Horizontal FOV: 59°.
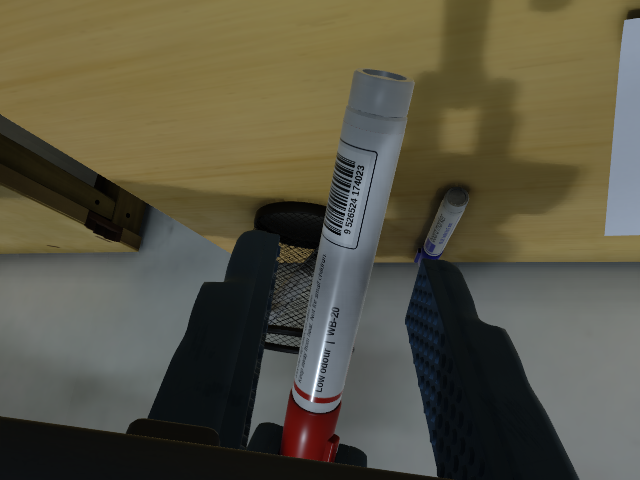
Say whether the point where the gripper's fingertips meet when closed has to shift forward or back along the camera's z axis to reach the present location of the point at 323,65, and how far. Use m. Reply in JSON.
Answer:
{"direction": "forward", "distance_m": 0.105}

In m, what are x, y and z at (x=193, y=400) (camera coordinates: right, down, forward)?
(-0.019, 0.024, 0.086)

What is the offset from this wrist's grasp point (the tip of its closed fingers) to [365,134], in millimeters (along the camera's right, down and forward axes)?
(4, -35, -19)

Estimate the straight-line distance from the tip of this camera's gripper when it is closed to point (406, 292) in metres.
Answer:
0.37

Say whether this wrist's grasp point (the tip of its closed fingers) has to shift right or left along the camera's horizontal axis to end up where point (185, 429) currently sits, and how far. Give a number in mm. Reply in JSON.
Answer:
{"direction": "left", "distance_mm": 25}

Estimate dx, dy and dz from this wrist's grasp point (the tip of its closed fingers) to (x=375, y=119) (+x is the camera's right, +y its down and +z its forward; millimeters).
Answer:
(6, -38, -21)

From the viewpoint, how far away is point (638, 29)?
0.21 m

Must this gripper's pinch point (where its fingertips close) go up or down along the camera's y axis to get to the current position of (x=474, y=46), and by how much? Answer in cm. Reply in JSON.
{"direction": "up", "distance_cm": 8.9}

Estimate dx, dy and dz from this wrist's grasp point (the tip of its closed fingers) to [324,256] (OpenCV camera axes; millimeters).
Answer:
(-5, -6, -2)

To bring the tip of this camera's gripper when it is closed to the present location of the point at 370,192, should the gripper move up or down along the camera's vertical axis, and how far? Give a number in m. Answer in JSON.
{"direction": "up", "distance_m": 0.022}

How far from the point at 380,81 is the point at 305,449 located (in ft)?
0.37

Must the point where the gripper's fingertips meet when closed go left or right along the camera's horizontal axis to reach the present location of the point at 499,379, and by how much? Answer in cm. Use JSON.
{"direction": "right", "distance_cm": 2.7}

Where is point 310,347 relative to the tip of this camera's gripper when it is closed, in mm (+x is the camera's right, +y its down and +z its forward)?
(-9, 20, 9)

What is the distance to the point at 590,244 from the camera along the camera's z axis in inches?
16.42

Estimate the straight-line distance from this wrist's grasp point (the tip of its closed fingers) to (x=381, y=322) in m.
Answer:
0.37

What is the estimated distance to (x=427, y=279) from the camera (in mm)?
140

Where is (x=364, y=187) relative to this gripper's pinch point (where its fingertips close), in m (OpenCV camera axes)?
(0.004, -0.023, -0.014)

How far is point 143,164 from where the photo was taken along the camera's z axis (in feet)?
1.27
